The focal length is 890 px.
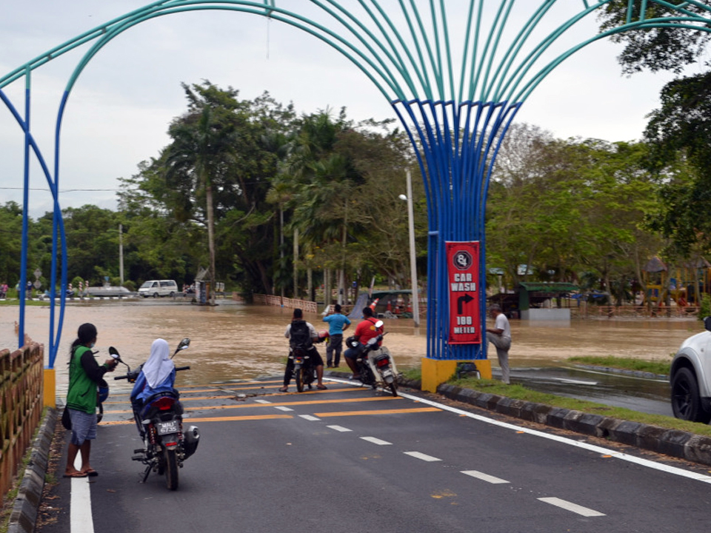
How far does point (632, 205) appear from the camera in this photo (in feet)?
147

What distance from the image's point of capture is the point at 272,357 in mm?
25877

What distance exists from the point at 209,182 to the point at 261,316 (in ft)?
54.3

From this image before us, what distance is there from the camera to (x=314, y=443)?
33.1 feet

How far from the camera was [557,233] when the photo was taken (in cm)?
4447

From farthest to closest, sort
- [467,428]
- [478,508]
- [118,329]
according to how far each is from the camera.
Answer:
[118,329]
[467,428]
[478,508]

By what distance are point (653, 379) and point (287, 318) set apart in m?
32.6

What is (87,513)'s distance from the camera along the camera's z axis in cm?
694

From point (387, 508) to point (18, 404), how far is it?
3.77 metres

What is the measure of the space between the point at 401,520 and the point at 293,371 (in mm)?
9828

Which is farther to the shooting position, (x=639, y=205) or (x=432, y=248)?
(x=639, y=205)

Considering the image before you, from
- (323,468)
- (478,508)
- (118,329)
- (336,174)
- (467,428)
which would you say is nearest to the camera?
(478,508)

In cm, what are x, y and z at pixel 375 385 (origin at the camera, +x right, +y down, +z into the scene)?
(34, 199, 1502)

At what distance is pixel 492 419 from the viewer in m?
12.0

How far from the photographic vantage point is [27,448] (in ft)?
30.2

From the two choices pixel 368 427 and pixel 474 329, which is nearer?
pixel 368 427

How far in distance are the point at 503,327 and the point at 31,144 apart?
334 inches

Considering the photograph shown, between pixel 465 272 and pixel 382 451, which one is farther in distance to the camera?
pixel 465 272

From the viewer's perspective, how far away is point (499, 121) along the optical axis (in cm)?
1410

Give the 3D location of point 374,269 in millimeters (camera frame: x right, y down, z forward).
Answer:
(1171, 207, 55906)

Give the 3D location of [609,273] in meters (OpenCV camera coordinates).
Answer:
(16.63, 0.46, 59.47)

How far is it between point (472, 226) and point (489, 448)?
5.56 m

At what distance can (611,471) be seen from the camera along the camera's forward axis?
831cm
